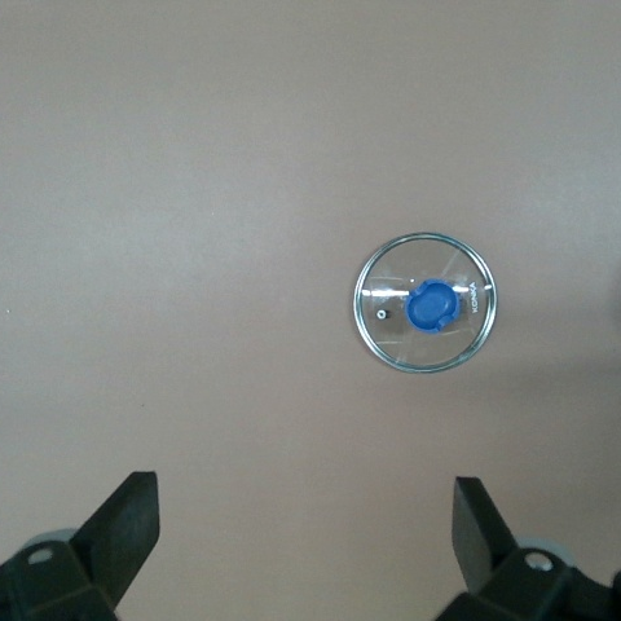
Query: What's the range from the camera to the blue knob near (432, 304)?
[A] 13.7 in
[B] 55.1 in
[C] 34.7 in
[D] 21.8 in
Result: [D]
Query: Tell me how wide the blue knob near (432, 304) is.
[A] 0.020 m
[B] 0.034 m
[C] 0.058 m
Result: [C]
